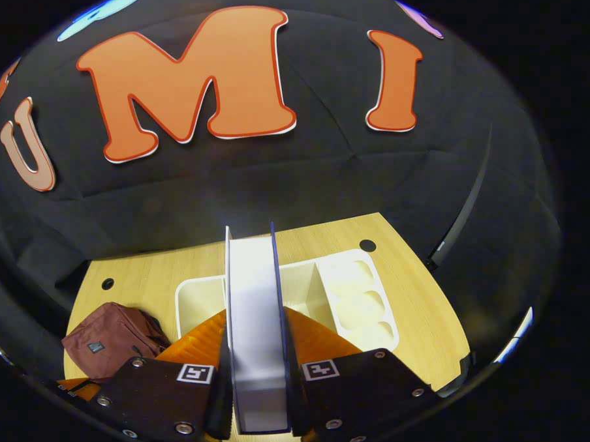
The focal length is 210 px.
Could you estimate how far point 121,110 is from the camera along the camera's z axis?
21.6cm

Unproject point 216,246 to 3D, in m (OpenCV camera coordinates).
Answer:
(-0.245, 0.093, 0.621)

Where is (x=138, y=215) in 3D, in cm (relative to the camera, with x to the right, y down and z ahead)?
(-38.7, -1.7, 41.6)

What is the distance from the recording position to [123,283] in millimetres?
474

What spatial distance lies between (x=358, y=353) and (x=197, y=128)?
40.3cm

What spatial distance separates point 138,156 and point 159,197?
12.8 cm

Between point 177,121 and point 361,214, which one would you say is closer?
point 177,121

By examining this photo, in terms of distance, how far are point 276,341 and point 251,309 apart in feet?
0.093

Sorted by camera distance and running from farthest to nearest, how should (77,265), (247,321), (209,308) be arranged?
(77,265)
(209,308)
(247,321)

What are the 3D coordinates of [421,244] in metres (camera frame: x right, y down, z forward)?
(0.648, 0.127, 0.900)

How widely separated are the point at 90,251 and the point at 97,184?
38.0 centimetres

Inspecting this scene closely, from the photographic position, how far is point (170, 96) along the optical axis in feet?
0.801

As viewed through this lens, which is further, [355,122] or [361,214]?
[361,214]

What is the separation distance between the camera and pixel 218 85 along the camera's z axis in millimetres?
265

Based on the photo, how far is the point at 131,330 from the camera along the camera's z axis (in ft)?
0.943

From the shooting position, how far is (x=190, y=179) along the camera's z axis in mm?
391

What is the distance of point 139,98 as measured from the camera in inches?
8.60

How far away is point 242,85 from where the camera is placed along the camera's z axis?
0.280m

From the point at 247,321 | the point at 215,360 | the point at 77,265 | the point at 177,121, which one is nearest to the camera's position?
the point at 215,360

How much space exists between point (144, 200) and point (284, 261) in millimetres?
410

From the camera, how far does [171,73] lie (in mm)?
214

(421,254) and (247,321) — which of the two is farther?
(421,254)

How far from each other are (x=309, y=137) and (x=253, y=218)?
28.2 centimetres
